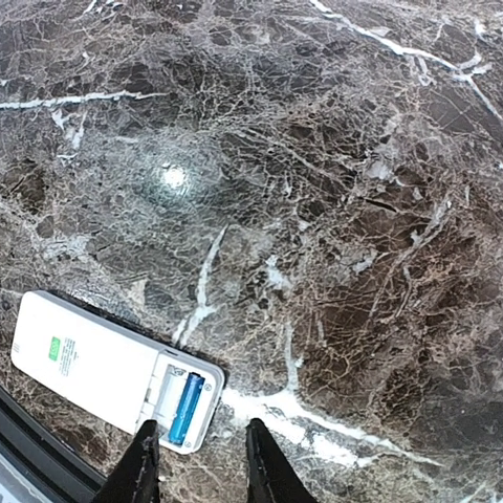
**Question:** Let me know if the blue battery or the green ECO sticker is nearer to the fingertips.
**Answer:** blue battery

